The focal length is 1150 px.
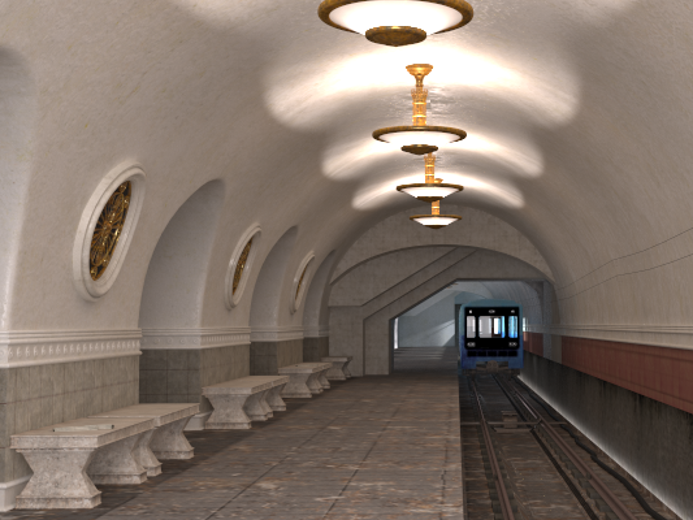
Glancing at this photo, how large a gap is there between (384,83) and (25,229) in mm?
5691

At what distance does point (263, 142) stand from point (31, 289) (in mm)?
4909

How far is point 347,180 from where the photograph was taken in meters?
18.9

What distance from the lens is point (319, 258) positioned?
23244mm

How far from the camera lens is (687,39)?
7.83 meters

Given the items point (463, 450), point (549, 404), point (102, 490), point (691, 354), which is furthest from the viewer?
point (549, 404)

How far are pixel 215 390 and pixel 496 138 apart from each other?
5.29 m

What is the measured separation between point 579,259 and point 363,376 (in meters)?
9.03

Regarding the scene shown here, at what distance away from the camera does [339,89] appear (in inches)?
501

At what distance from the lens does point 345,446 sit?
39.4 ft

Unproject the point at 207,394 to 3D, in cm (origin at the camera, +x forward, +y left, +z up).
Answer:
(1424, 167, -163)

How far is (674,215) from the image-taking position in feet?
37.8

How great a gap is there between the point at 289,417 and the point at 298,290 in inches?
261

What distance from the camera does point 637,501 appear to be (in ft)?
47.3

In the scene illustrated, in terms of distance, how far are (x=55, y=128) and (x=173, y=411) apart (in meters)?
3.22

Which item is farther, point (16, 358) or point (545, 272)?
point (545, 272)

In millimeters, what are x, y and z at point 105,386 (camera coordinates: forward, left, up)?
(10459, 2105, -1115)

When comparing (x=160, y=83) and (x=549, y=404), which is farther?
(x=549, y=404)

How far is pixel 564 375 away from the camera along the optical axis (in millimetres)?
27214

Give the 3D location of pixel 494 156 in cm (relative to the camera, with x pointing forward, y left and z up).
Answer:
(1783, -231, 161)

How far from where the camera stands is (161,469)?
10.3 metres

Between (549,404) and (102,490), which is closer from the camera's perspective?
(102,490)

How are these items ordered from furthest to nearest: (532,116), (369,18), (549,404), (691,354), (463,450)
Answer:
(549,404)
(463,450)
(532,116)
(691,354)
(369,18)
